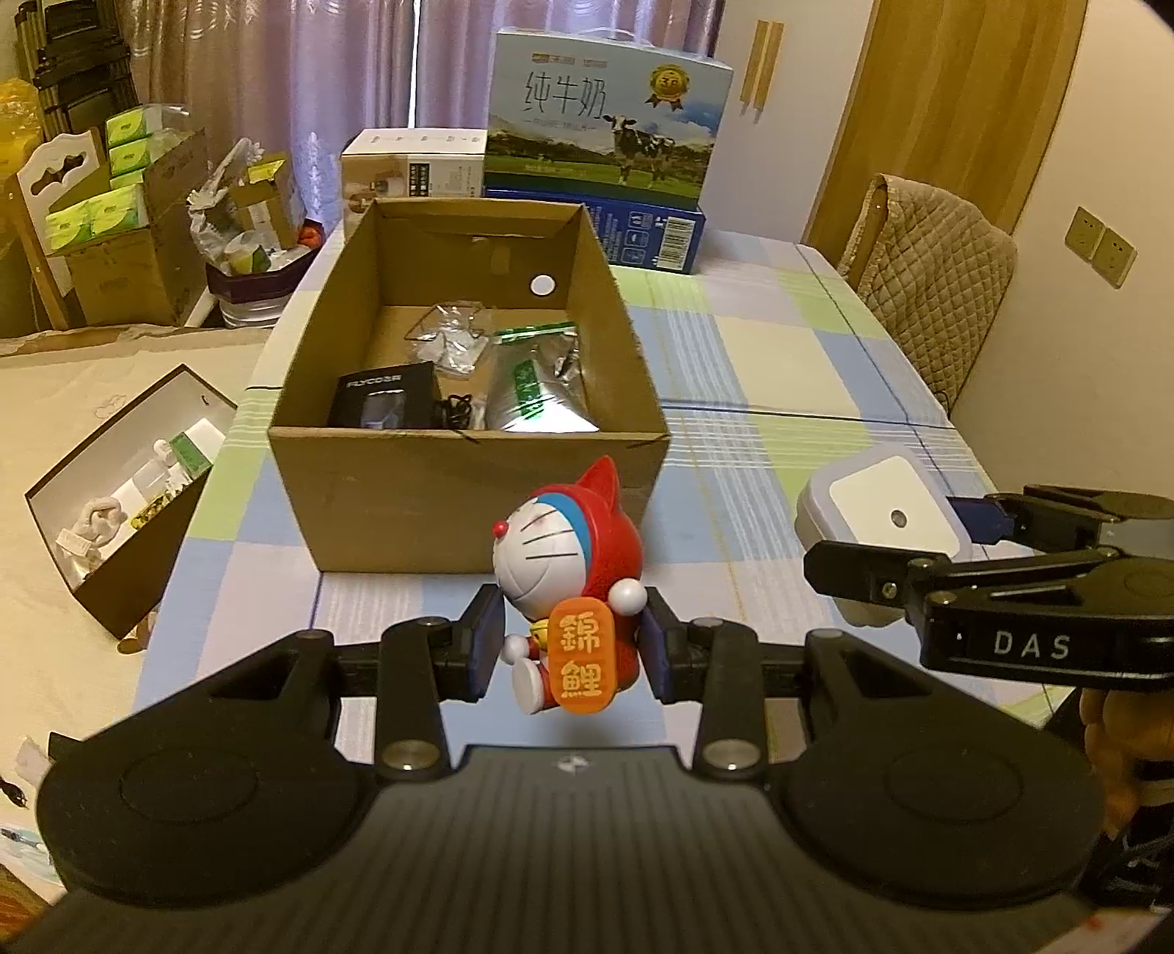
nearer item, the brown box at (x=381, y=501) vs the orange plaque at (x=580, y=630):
orange plaque
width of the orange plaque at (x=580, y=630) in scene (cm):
1.6
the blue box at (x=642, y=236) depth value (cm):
64.5
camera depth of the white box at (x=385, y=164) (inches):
21.6
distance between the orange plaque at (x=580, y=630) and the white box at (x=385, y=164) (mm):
617
